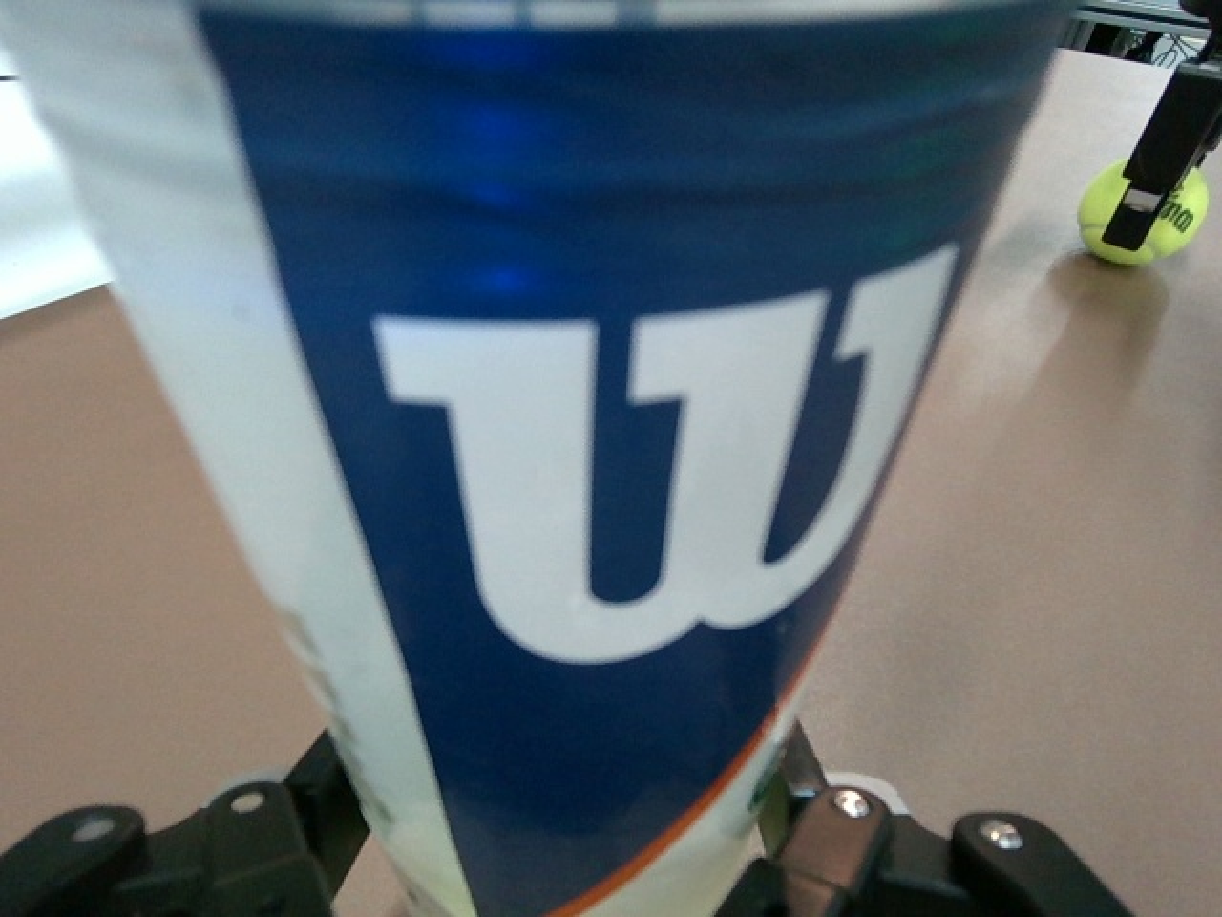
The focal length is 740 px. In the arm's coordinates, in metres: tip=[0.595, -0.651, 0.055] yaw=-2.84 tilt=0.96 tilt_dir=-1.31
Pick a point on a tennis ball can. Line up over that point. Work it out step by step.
Tennis ball can: at (537, 306)
Going straight down, the gripper lands at: (570, 845)
Gap right in the image: about -0.001 m
Gap up in the image: about -0.035 m (measured parallel to the ground, though from here the point appears above the landing spot)
Image right, in the arm's axes = (cos(yaw), sin(yaw)) = (cos(-2.84), sin(-2.84)) = (-0.955, -0.297)
Image up, in the arm's axes = (-sin(yaw), cos(yaw)) = (0.297, -0.955)
Move = gap right * image right + gap up * image up = -0.001 * (-0.955, -0.297) + (-0.035) * (0.297, -0.955) = (-0.009, 0.034) m
Target = tip + move = (0.595, -0.651) + (-0.009, 0.034) = (0.586, -0.617) m
Distance to move = sqrt((-0.009)^2 + 0.034^2) = 0.035 m
Already lined up (within 0.02 m)? 0.035 >= 0.02, so no
